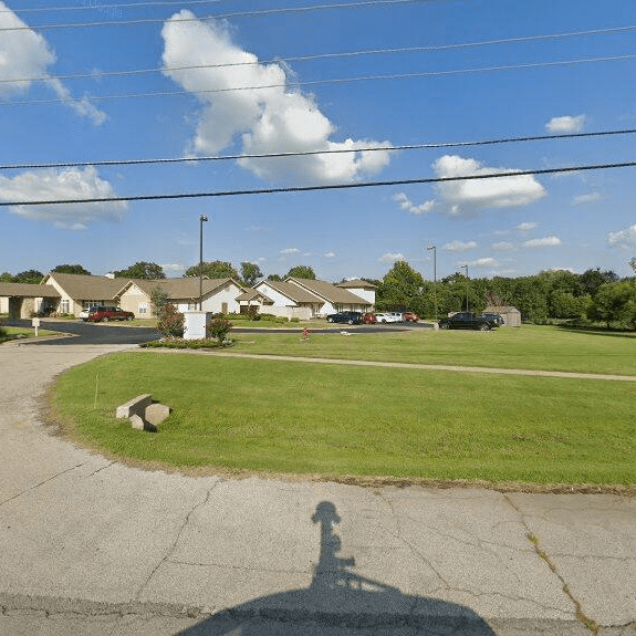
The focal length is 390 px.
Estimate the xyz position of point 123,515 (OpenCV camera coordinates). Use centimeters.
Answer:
(-235, 238, 467)

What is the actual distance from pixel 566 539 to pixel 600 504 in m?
1.25

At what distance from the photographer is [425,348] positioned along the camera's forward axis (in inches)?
855

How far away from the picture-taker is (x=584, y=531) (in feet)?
15.2

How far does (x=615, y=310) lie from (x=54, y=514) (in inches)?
2226

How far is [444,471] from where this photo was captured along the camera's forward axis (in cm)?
619

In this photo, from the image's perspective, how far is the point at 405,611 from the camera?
3345 millimetres

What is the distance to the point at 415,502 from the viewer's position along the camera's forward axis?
5.22 meters

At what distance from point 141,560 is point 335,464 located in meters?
3.24

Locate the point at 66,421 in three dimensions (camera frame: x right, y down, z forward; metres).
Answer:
(-5.47, 2.27, 8.37)

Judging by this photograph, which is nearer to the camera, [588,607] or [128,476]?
[588,607]

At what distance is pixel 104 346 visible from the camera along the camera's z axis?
21.8 meters

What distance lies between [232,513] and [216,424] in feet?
13.4

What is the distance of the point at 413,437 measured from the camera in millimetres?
8175

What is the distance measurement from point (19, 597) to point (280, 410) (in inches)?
251

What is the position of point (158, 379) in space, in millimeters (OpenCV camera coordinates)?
(-5025, 1959, 12182)

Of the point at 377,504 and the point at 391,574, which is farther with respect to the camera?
the point at 377,504

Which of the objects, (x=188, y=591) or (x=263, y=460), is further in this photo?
(x=263, y=460)

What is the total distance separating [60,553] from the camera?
12.9ft

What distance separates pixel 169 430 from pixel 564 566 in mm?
7012

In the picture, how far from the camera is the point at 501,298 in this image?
6978cm

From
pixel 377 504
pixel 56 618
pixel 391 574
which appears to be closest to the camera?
pixel 56 618

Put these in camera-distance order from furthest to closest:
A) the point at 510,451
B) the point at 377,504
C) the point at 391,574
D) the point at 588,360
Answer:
the point at 588,360
the point at 510,451
the point at 377,504
the point at 391,574
